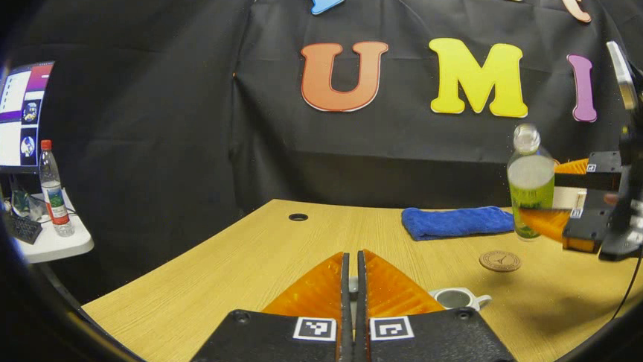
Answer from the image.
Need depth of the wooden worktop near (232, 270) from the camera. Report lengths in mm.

Approx. 350 mm.

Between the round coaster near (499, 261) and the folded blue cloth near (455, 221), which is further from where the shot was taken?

The folded blue cloth.

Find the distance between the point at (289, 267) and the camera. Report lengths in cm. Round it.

Approx. 38 cm.

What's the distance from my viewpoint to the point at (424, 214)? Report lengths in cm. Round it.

Approx. 57 cm.

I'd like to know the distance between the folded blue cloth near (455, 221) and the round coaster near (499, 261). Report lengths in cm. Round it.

Approx. 19 cm.

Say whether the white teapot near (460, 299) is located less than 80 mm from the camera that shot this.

No.

